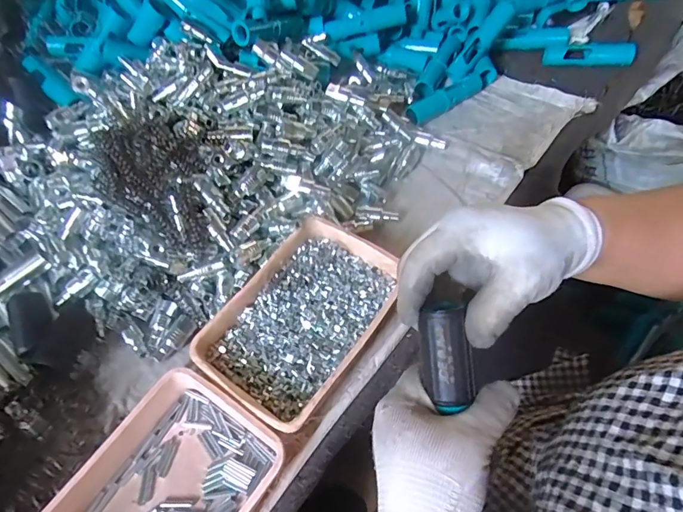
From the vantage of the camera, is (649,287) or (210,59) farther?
(210,59)

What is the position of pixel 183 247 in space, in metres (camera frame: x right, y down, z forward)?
(-0.168, -0.009, 0.471)

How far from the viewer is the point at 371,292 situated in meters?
0.470

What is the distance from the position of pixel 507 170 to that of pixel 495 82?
186mm

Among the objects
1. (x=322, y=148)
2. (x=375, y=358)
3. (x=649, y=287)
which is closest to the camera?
(x=649, y=287)

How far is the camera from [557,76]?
2.179 ft

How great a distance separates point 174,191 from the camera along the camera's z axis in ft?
1.584

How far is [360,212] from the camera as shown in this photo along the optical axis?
534mm

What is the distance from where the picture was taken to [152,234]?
1.543ft

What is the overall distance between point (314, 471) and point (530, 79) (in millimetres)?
613

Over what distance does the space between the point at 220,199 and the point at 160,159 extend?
0.271ft

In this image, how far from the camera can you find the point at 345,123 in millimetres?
590

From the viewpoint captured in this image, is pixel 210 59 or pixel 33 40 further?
pixel 33 40

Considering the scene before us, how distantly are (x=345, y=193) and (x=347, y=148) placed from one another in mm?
56

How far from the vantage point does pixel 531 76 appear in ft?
2.189

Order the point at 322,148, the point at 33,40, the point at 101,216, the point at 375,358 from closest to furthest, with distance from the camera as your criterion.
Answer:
the point at 375,358 → the point at 101,216 → the point at 322,148 → the point at 33,40

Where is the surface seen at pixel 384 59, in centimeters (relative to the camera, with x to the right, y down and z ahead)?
(6.8, -31.2, 70.5)

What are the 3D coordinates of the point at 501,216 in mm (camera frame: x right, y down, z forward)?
(104, -25, 288)

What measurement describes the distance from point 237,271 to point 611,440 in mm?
358

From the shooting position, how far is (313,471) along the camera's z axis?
1.307ft

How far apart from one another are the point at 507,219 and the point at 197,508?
0.345 metres

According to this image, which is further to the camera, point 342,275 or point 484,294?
point 342,275

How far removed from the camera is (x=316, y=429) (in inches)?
15.98
